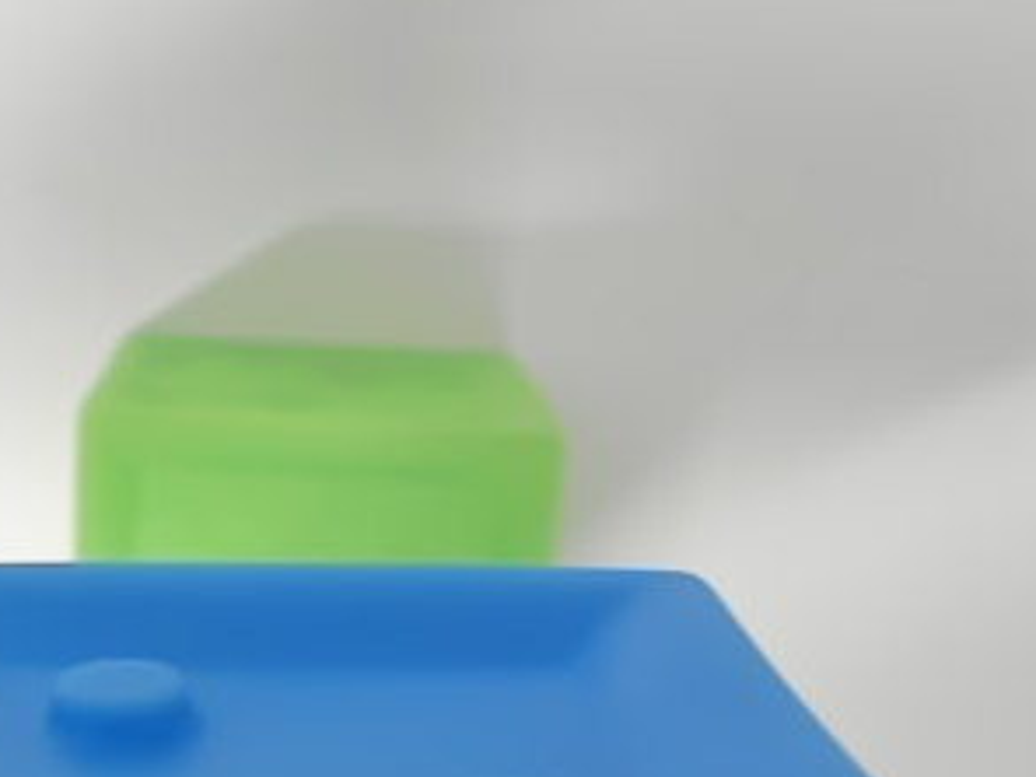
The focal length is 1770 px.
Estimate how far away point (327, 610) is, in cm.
10.5
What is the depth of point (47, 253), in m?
0.24
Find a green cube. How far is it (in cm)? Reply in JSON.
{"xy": [225, 449], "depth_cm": 19.4}
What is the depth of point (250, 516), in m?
0.20
